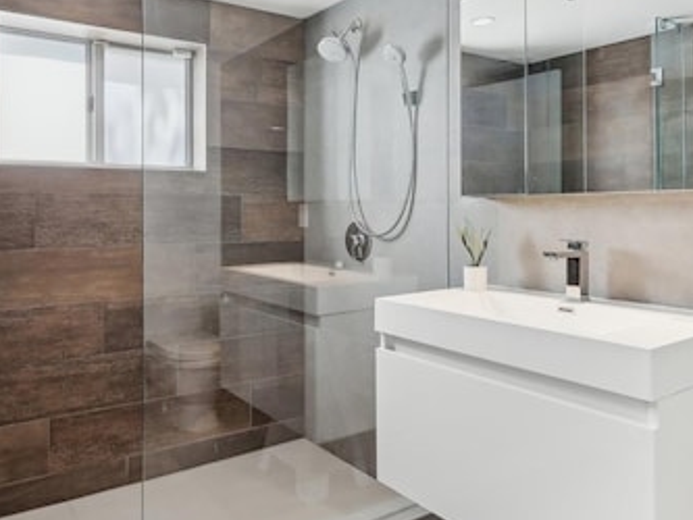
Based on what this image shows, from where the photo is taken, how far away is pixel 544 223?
6.71ft

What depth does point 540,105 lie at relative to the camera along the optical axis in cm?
192

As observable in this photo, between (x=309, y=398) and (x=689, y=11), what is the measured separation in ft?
5.34

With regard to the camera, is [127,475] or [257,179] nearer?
[257,179]

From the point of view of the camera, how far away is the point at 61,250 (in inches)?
94.2

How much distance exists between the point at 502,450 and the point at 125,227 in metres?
1.80

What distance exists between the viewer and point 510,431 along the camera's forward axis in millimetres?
1459

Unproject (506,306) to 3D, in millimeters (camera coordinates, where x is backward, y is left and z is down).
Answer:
(-1856, -486, 138)

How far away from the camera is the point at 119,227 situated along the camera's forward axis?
2.51 meters

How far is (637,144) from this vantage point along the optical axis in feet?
5.55

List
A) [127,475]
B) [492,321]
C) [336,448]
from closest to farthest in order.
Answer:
1. [492,321]
2. [336,448]
3. [127,475]

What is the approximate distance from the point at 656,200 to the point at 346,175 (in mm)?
960

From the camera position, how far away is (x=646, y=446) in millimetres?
1221

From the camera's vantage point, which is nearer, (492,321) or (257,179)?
(492,321)

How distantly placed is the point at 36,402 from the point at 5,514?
44 cm

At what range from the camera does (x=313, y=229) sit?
2023mm

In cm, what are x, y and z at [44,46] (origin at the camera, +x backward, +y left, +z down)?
(-243, 132, -93)

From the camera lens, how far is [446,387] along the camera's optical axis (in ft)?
5.29

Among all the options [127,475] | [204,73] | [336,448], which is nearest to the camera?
[204,73]

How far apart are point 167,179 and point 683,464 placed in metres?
1.53

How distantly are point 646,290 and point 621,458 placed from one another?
674 millimetres

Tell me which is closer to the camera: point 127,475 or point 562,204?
point 562,204

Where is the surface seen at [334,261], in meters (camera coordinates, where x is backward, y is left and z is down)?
(-2.11, 0.05, 0.00)
